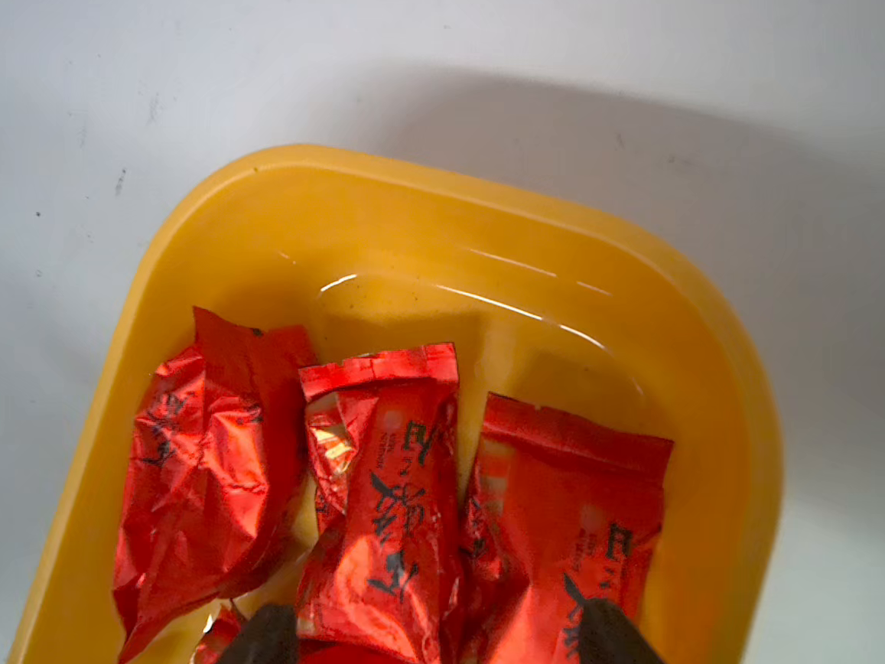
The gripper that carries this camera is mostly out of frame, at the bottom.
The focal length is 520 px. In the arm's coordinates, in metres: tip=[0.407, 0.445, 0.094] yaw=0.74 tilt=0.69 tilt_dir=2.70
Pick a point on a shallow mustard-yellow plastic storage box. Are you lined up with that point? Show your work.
Shallow mustard-yellow plastic storage box: pixel (382, 252)
Going straight down, the gripper lands at: (487, 563)
Gap right in the image ≈ -0.037 m
Gap up in the image ≈ 0.090 m
Image right, in the arm's axes = (cos(yaw), sin(yaw)) = (cos(0.74), sin(0.74)) = (0.738, 0.674)
Image up, in the arm's axes = (-sin(yaw), cos(yaw)) = (-0.674, 0.738)
Move = gap right · image right + gap up · image up = -0.037 · (0.738, 0.674) + 0.090 · (-0.674, 0.738) = (-0.088, 0.041) m
Goal = tip + move = (0.407, 0.445) + (-0.088, 0.041) = (0.319, 0.486) m
Distance to move = √((-0.088)² + 0.041²) = 0.097 m
Lined up (within 0.02 m)? 0.097 ≥ 0.02, so no
